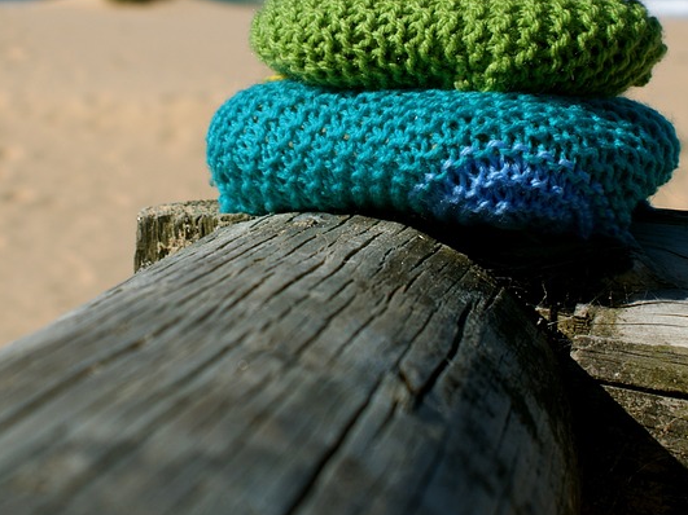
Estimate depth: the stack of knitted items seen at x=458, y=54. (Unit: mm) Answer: 408 millimetres.
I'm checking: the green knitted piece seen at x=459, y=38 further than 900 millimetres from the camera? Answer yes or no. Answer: no
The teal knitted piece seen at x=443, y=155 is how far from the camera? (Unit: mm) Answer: 394 millimetres or so.
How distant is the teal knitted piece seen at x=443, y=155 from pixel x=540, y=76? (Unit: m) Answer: My estimate is 0.034 metres.
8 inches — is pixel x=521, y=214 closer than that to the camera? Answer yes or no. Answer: no
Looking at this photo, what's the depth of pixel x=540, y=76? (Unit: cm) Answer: Roughly 40.5 centimetres.
